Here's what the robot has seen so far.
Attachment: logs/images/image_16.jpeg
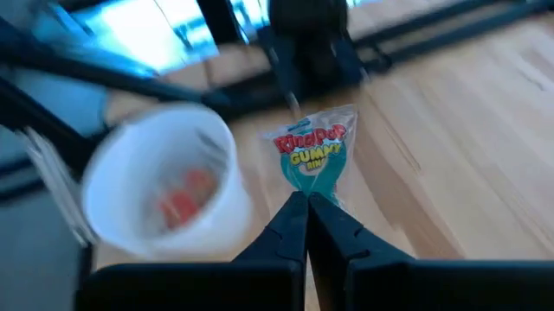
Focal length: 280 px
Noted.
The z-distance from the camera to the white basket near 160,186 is 324 mm.
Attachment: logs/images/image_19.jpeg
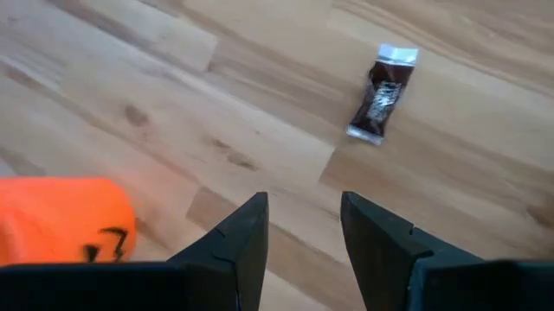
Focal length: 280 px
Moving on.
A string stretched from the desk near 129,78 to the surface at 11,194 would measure 149 mm.
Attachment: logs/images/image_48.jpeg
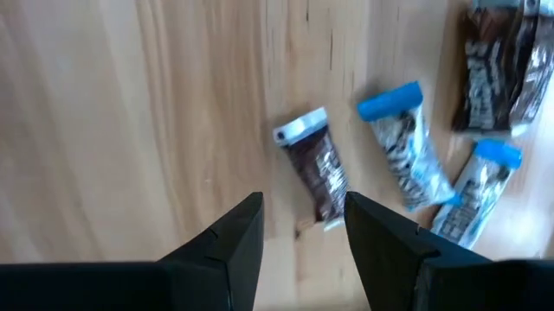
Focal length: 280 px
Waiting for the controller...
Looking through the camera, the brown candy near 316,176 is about 170 mm away.
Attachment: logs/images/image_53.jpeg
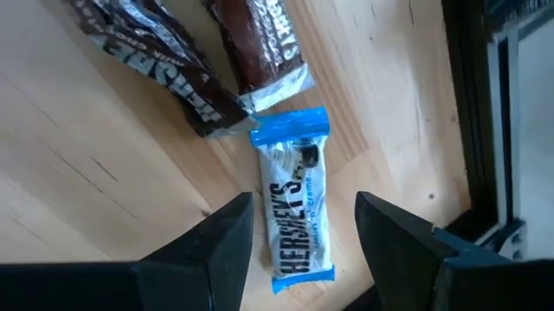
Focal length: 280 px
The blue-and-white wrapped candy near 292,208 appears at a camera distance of 122 mm.
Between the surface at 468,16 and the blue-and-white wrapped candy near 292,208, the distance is 119 mm.
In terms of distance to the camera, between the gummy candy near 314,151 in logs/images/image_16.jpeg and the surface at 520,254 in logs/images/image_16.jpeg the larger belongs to the surface at 520,254 in logs/images/image_16.jpeg.
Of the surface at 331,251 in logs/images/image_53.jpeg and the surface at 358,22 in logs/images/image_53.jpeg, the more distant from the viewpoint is the surface at 331,251 in logs/images/image_53.jpeg.
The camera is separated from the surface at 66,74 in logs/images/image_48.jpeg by 143 mm.
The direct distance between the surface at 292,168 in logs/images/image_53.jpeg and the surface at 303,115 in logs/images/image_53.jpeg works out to 22 mm.
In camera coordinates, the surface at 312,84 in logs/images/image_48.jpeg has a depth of 160 mm.
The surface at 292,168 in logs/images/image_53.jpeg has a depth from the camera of 118 mm.
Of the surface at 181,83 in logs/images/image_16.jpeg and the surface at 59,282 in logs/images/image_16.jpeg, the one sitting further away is the surface at 181,83 in logs/images/image_16.jpeg.
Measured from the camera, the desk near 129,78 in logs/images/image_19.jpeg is 296 mm away.
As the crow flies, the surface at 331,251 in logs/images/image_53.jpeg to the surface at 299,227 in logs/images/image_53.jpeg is 49 mm.
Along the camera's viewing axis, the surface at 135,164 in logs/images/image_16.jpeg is 304 mm out.
